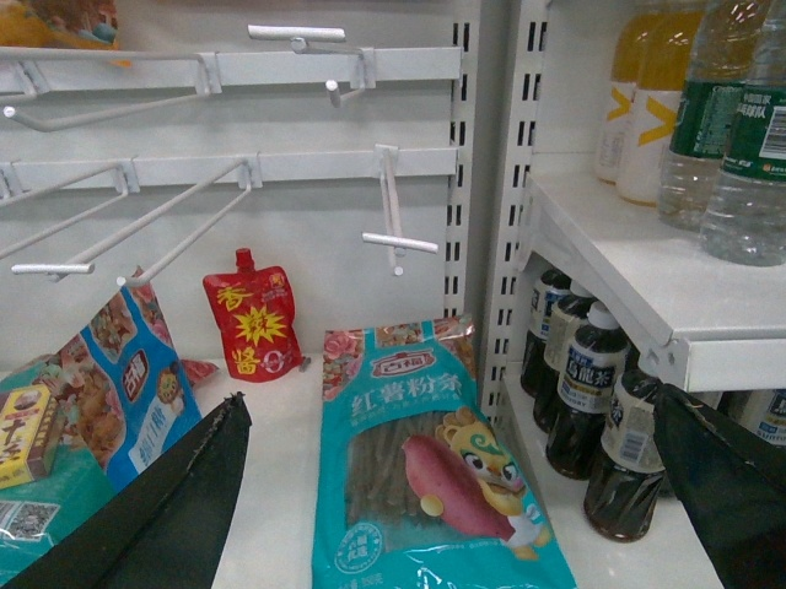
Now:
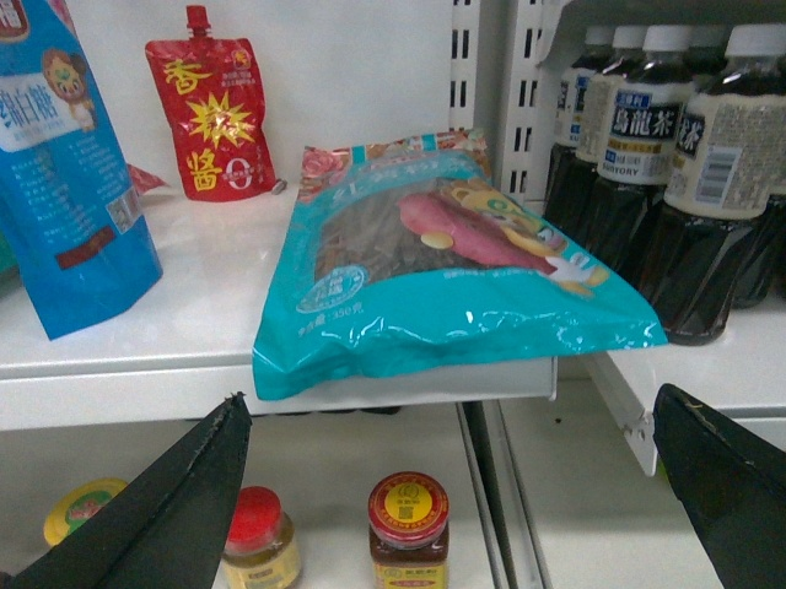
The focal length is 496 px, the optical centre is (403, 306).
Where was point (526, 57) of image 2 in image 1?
[506, 260]
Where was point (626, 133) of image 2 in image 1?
[576, 378]
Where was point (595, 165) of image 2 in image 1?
[557, 373]
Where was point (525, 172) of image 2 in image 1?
[507, 339]
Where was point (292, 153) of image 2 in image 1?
[315, 334]
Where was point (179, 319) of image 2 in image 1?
[248, 551]
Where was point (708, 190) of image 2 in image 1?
[627, 454]
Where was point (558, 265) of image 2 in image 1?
[516, 526]
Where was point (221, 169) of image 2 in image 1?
[260, 360]
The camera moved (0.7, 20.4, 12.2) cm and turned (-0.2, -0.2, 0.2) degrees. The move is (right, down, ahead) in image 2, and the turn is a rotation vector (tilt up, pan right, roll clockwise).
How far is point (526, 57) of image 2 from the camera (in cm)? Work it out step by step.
Same point in image 1: (506, 260)
Lens distortion: small
Corrected for the turn = (506, 260) rotated by (0.2, 0.2, -0.2) degrees = (508, 258)
Shift in y = 258 − 57 = 201 px
Pixels from centre = 258 − 306 = -48 px
Depth = (focal length × move down − pixels from centre × move ahead) ÷ shift = (496 × 20.4 − (-48) × 12.2) ÷ 201 = (10118.4 − (-585.6)) ÷ 201 = 10704 ÷ 201 = 53.3 cm
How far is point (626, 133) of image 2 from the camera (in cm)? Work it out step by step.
Same point in image 1: (576, 378)
Lens distortion: small
Corrected for the turn = (576, 378) rotated by (0.2, 0.2, -0.2) degrees = (578, 376)
Shift in y = 376 − 133 = 243 px
Pixels from centre = 376 − 306 = 70 px
Depth = (focal length × move down − pixels from centre × move ahead) ÷ shift = (496 × 20.4 − 70 × 12.2) ÷ 243 = (10118.4 − 854) ÷ 243 = 9264.4 ÷ 243 = 38.1 cm
